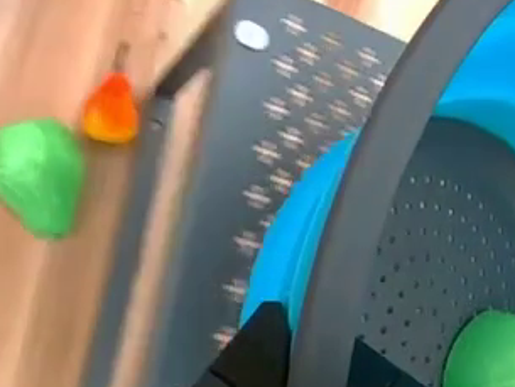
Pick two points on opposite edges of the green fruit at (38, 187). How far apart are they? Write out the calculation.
Real span ~ 5.9 cm
Opposite edges: (25, 123), (48, 237)
Span in pixels = sqrt((48 - 25)**2 + (237 - 123)**2) = 116 px
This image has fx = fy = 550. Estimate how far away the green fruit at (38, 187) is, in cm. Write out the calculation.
Depth = focal length * real span / span in pixels = 550 * 5.9 / 116 = 28.0 cm
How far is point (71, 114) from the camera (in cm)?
30.0
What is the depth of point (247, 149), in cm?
18.6
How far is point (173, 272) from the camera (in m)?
0.176
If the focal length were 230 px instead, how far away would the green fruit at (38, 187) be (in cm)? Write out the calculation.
Depth = focal length * real span / span in pixels = 230 * 5.9 / 116 = 11.7 cm
